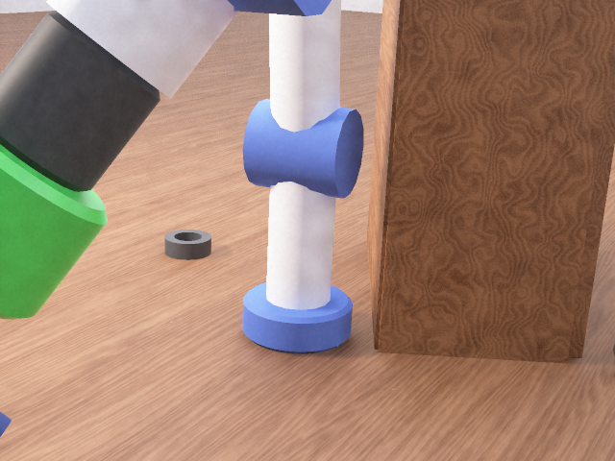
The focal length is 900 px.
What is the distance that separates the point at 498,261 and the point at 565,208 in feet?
0.235

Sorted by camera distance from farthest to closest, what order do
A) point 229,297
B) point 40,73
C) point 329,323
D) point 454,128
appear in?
point 229,297
point 329,323
point 454,128
point 40,73

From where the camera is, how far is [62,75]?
0.327 metres

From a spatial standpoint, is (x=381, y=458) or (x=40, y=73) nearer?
(x=40, y=73)

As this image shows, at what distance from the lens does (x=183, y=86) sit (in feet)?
7.071

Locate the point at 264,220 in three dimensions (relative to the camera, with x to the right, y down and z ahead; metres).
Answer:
(-0.055, -0.013, 1.167)

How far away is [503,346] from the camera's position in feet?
2.622

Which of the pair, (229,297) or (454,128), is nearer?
(454,128)

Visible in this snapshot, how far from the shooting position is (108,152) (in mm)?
346

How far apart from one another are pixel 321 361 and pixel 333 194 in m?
0.146

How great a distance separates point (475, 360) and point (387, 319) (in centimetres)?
8.6

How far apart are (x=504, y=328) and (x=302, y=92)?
0.897 ft

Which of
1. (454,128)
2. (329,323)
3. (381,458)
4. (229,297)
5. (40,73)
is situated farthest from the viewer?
(229,297)

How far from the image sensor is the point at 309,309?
0.803 m

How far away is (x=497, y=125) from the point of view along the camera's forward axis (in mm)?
739

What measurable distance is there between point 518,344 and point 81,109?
560mm

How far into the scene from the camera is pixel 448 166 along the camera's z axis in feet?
2.466

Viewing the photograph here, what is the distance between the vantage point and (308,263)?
0.789 m

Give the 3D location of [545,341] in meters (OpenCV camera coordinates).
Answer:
(0.210, 0.098, 0.796)

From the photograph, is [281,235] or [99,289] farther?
[99,289]

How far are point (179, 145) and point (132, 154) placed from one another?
103mm

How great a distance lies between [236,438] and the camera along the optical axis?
0.658m

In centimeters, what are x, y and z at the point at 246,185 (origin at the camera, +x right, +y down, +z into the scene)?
(-9.0, -6.6, 132.5)
